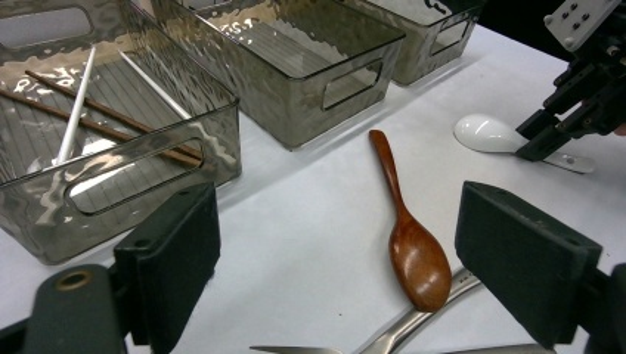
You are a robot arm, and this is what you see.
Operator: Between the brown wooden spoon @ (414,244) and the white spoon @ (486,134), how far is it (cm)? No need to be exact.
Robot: ~18cm
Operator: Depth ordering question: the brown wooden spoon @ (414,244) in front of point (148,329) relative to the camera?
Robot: No
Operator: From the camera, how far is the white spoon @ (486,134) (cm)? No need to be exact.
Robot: ~33cm
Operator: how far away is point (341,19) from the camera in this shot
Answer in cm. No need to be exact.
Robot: ~37cm
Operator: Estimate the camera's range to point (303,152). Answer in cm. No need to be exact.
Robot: ~30cm
